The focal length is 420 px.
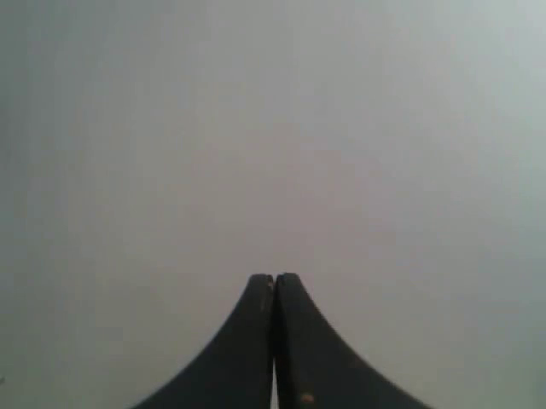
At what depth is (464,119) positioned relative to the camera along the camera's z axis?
61.0 cm

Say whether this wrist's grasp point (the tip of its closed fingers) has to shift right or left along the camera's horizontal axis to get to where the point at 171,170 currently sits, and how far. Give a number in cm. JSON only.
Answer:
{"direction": "left", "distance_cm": 15.2}

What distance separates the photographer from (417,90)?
0.608 m

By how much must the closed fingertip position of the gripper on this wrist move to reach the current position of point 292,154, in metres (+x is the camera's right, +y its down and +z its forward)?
(0.029, -0.085, 0.507)

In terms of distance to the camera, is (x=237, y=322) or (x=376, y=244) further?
(x=376, y=244)

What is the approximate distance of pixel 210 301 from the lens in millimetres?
648

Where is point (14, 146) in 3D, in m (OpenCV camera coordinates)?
(-0.386, -0.063, 0.636)

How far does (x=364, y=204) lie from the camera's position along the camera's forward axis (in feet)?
2.056

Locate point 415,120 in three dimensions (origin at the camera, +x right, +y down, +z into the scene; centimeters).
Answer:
(20.8, -9.9, 61.2)

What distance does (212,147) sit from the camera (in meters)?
0.631

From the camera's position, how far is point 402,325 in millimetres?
640

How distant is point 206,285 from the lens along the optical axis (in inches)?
25.46

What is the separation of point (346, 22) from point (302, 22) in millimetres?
63

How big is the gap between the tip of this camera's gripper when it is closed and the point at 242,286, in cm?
53.9

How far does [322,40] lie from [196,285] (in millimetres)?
411

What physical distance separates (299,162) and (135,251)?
286 millimetres

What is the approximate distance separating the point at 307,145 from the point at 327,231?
0.133m

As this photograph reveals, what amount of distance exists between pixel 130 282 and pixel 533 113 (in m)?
0.643

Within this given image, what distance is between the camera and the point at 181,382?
2.68 inches

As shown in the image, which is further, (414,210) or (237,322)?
(414,210)

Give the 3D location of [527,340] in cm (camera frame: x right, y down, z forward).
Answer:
(38.5, 22.8, 63.7)

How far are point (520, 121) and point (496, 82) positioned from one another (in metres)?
0.066

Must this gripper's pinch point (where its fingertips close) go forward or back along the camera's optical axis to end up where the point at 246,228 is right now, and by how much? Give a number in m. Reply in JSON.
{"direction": "forward", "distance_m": 0.518}

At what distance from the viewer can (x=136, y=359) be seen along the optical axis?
0.658 metres
